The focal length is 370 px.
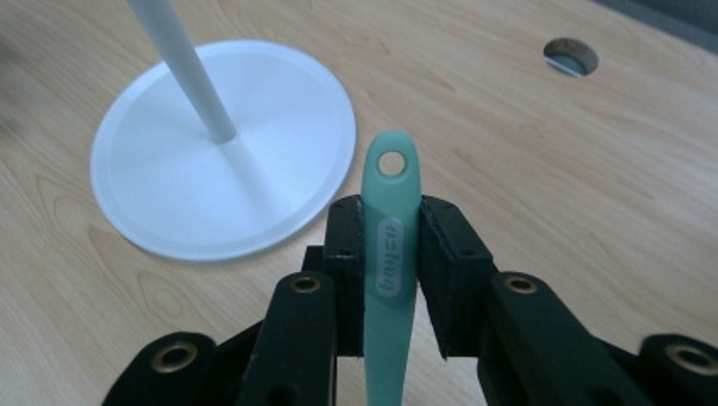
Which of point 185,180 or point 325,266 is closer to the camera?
point 325,266

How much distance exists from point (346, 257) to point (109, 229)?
0.266 m

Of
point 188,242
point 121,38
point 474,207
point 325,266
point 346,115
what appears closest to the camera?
point 325,266

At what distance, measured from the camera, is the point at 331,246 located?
0.079m

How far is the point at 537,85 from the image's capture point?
1.062ft

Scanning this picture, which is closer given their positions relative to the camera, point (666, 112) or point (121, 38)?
point (666, 112)

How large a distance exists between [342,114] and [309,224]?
0.321 feet

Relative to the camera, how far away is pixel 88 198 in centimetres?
28.0

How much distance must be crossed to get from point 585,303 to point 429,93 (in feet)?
0.659

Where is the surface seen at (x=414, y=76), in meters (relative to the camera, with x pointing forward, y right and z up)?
(0.329, 0.050, 0.113)

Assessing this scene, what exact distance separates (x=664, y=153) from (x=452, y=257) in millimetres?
318

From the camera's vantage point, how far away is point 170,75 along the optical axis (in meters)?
0.322

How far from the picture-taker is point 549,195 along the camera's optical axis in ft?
0.914

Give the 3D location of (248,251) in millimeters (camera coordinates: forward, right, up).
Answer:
(252, -75, -33)

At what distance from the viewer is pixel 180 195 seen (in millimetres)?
270

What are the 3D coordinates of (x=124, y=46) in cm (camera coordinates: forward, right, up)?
(35.1, -22.5, 15.0)

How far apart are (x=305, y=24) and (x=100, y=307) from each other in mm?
297

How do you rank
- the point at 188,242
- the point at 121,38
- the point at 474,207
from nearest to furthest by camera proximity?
the point at 188,242 < the point at 474,207 < the point at 121,38

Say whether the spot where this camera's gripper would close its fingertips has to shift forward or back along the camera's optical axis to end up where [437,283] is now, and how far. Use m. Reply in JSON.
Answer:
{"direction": "back", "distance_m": 0.028}

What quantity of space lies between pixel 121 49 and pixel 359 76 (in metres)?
0.231

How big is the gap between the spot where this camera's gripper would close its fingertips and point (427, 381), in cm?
15.7

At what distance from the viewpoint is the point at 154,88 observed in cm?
31.5

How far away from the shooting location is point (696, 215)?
0.270 m

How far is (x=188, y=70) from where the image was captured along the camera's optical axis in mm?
228

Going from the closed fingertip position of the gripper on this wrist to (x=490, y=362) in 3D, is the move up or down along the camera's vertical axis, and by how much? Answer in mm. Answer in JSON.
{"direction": "down", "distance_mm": 25}

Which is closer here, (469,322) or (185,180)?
(469,322)

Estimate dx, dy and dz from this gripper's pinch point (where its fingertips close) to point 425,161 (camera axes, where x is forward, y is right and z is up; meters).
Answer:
(0.180, 0.045, 0.039)
